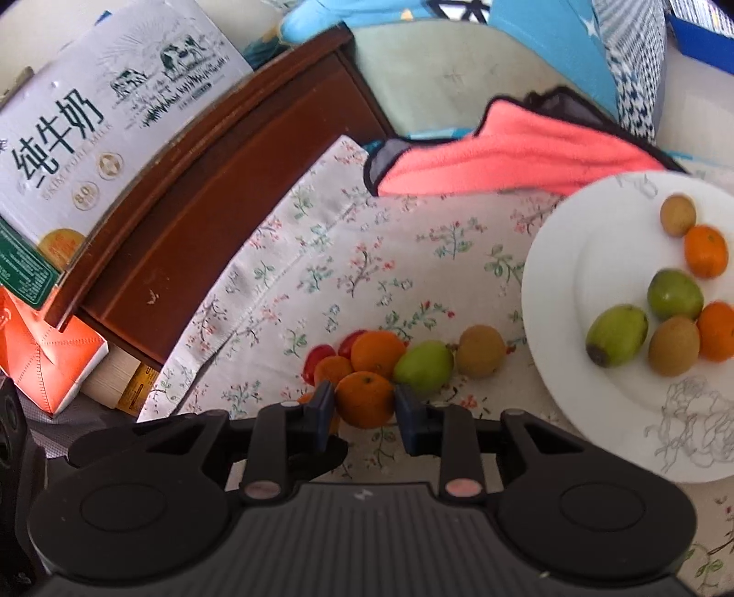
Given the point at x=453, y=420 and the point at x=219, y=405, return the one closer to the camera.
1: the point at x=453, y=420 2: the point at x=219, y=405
1: the point at x=453, y=420
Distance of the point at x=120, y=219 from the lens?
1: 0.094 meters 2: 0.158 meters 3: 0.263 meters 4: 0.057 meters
3: 0.263 meters
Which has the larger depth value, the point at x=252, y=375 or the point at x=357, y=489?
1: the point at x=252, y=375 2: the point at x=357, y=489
1: the point at x=252, y=375
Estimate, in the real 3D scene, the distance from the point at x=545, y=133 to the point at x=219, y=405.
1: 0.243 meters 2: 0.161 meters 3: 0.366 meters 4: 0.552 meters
3: 0.366 meters
